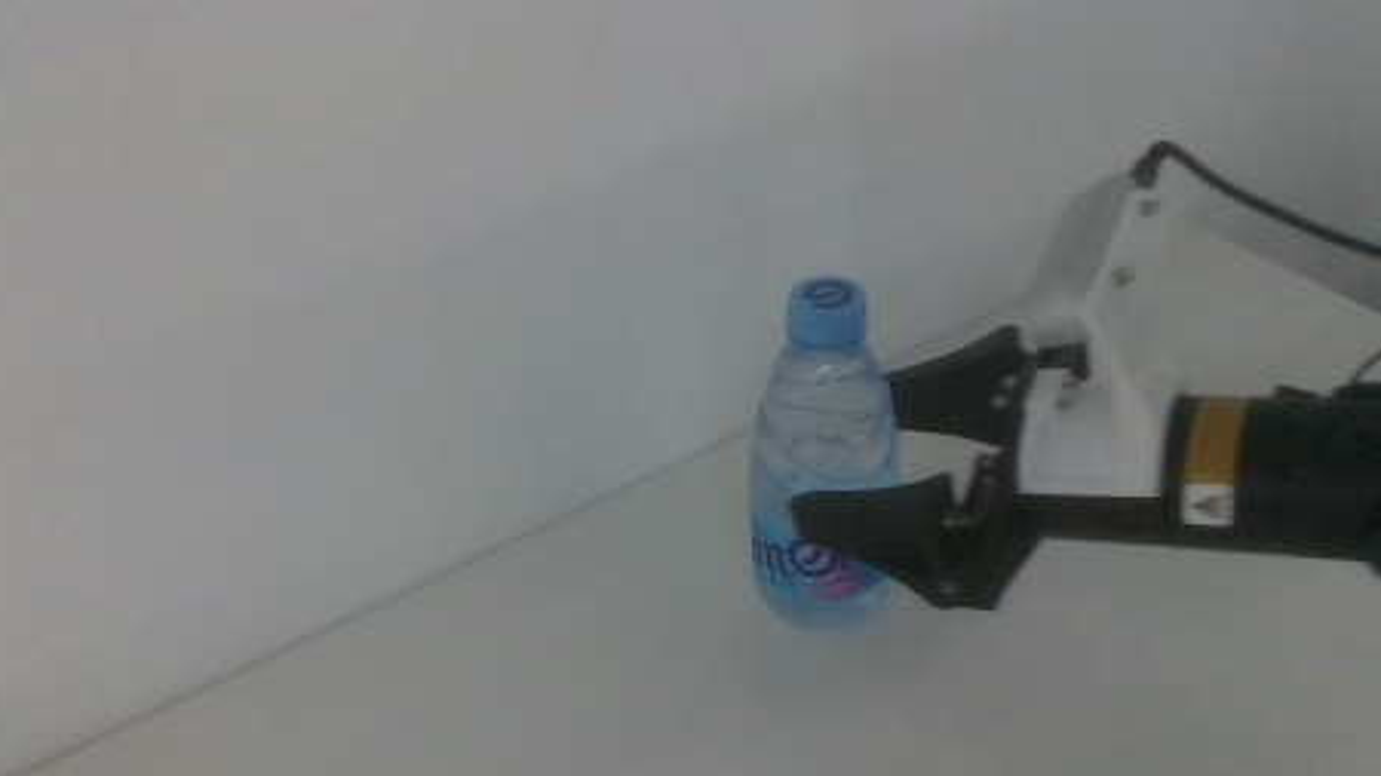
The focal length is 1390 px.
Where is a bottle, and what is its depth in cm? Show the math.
Position in the image: (820, 470)
Edge pixels: (750, 452), (900, 452)
Span in pixels = 900 - 750 = 150 px
Real span ~ 6.3 cm
Distance = focal length * real span / span in pixels = 1390 * 6.3 / 150 = 58.4 cm
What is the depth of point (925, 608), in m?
0.644
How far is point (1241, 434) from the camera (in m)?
0.464
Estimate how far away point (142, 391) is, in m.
0.548
